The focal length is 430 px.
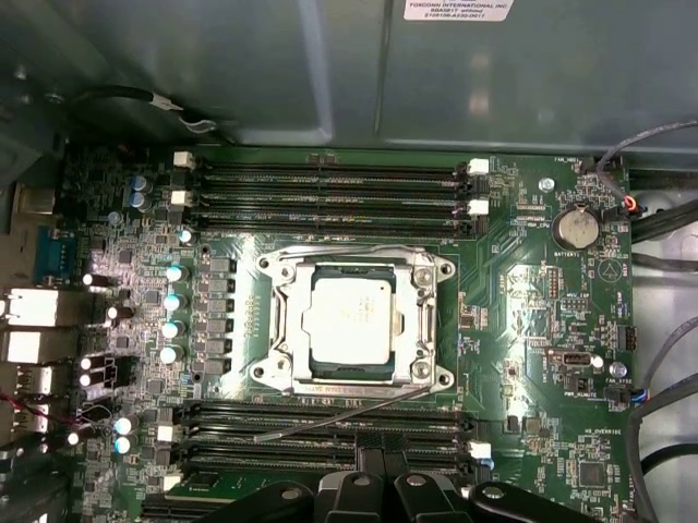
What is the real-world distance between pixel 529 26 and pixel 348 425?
183mm

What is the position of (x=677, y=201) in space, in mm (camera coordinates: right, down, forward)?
(184, -37, 238)

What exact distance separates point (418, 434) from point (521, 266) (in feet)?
0.328

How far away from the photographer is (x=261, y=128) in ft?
0.723

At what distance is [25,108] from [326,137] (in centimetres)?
13.0

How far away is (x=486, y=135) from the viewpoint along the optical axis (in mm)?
212

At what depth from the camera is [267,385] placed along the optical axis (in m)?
0.219

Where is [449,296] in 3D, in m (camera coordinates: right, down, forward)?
(0.052, 0.015, 0.222)

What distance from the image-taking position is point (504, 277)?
22.2cm

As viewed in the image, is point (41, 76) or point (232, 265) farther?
point (232, 265)

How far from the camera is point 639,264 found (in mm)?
235

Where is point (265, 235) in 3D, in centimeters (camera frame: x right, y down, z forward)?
(-4.4, -1.7, 22.7)

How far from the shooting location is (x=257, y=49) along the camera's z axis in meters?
0.153

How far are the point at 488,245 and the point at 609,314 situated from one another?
71 millimetres

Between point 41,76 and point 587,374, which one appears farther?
point 587,374

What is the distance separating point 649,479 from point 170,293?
26.9 cm

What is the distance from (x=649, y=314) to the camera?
0.759 feet

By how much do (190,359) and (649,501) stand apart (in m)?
0.235

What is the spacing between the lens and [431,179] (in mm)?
224

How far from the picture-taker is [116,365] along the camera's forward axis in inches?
8.35
